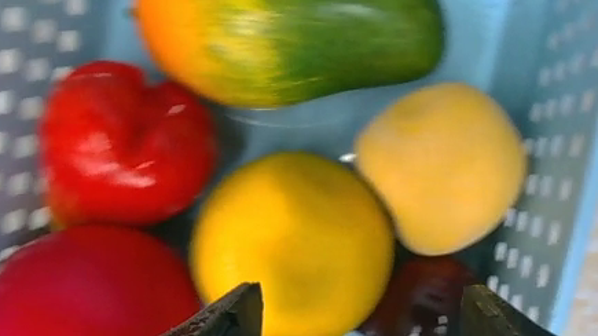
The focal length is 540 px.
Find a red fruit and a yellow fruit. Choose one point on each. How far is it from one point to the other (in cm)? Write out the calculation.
Red fruit: pixel (90, 291), depth ≈ 18.5 cm
Yellow fruit: pixel (294, 225), depth ≈ 18.8 cm
Gap in the image plane ≈ 7.4 cm
Depth gap = 18.8 - 18.5 = 0.3 cm
Total distance = sqrt(gap in the image plane^2 + depth gap^2) = sqrt(7.4^2 + 0.3^2) = 7.4 cm
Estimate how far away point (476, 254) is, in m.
0.241
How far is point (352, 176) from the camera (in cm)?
20.7
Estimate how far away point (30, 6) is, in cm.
19.1
